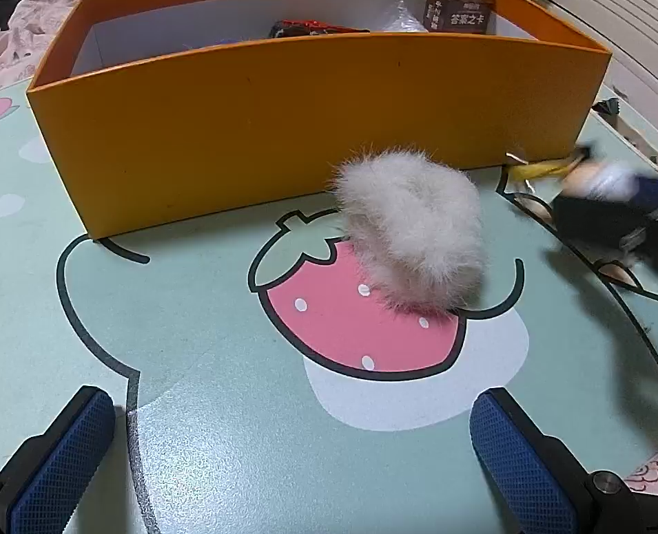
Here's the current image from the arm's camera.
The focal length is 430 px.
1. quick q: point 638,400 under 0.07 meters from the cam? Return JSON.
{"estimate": false}
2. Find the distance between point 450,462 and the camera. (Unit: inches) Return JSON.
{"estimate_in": 4.1}
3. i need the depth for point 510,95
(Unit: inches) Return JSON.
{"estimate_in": 6.1}
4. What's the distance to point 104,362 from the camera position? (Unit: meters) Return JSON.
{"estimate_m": 0.116}
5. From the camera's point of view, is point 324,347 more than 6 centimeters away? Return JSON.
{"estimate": true}
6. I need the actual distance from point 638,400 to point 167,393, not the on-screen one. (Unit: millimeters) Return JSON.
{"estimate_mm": 162}
